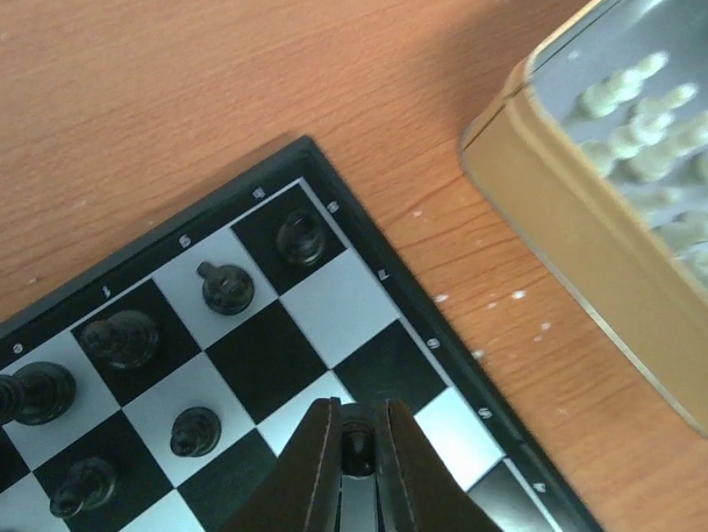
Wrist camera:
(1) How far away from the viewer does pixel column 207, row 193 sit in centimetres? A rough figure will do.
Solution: ~18 centimetres
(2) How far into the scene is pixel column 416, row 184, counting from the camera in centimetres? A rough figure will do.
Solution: ~20 centimetres
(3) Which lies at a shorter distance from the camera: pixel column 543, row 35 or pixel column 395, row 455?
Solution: pixel column 395, row 455
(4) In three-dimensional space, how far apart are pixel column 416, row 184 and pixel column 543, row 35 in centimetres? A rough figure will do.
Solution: ~11 centimetres
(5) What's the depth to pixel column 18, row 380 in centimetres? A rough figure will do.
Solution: ~13 centimetres
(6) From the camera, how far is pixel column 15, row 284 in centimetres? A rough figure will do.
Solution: ~17 centimetres
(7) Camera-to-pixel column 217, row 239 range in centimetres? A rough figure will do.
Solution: ~16 centimetres
